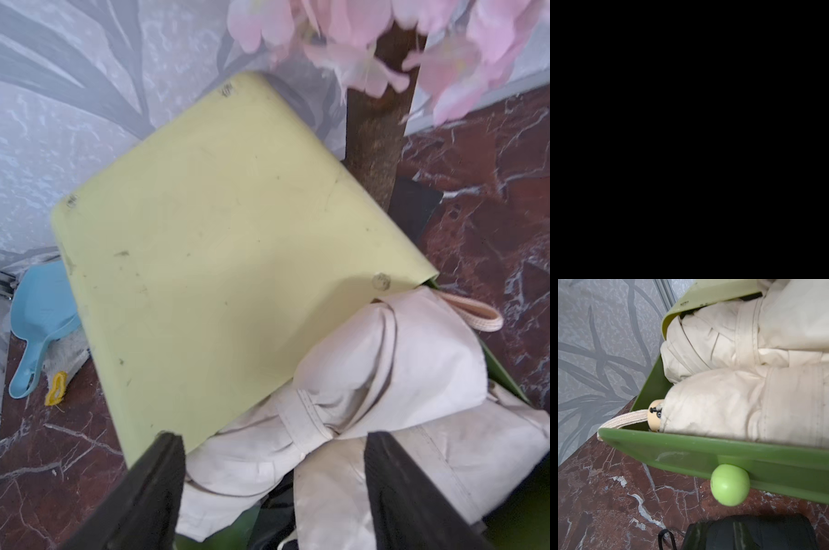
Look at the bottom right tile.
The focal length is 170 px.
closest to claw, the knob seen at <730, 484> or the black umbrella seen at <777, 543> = knob
